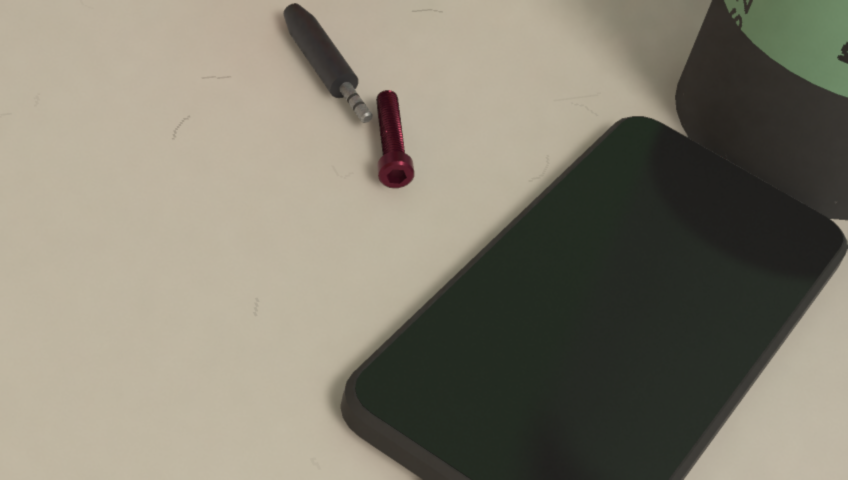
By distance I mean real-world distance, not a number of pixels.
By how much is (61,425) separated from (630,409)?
4.94 inches

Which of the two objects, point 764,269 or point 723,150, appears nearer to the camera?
point 764,269

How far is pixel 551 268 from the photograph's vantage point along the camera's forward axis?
39.9 centimetres

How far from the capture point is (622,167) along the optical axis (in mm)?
434

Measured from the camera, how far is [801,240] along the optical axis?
1.406ft

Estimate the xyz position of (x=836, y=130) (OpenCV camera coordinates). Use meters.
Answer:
(0.108, -0.029, 0.431)

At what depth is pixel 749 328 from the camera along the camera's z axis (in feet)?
1.310

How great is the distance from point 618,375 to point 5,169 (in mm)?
154

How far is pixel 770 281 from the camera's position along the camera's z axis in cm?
41.4

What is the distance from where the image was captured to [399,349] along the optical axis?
0.368 m

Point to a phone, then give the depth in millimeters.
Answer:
[601,321], 390 millimeters

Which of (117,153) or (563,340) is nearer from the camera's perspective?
(563,340)

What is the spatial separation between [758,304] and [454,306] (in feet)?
0.261

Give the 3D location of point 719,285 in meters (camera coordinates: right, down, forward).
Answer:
(0.073, 0.011, 0.408)

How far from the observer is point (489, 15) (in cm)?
48.7

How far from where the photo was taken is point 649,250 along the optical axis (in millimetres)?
412

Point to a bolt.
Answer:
(392, 143)

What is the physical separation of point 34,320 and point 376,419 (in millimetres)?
79

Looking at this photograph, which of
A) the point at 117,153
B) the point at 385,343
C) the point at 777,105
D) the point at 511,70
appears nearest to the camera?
the point at 385,343
